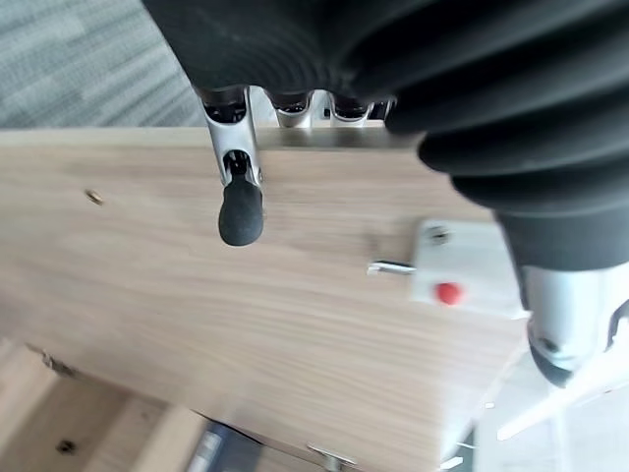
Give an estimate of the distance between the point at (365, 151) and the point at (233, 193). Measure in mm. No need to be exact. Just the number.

53

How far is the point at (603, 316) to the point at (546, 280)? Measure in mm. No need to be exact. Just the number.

13

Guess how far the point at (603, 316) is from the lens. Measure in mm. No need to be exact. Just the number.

66

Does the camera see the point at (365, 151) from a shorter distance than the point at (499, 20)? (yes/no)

No.

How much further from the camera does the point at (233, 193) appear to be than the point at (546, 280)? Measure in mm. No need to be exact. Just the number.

52

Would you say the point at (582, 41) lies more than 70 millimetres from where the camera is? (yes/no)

No.

